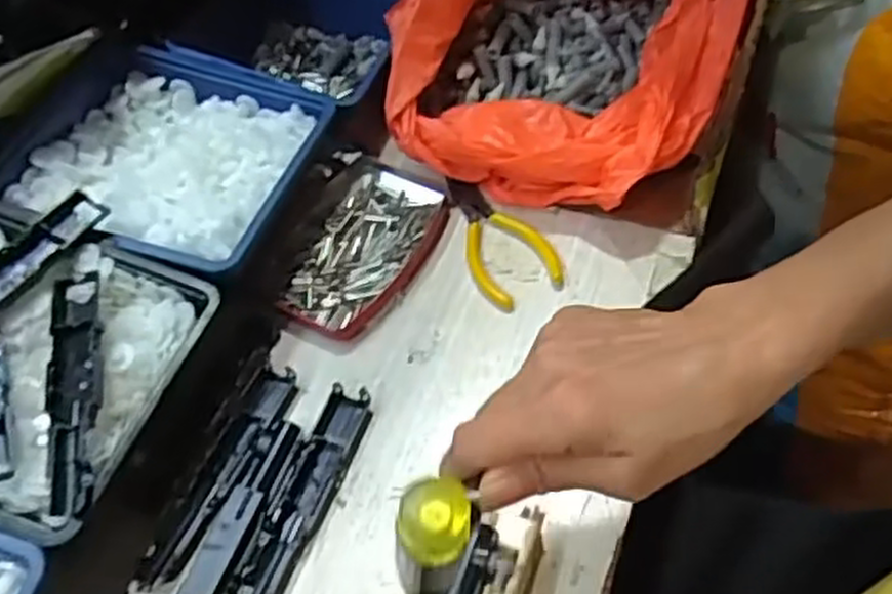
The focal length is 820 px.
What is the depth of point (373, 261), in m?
0.496
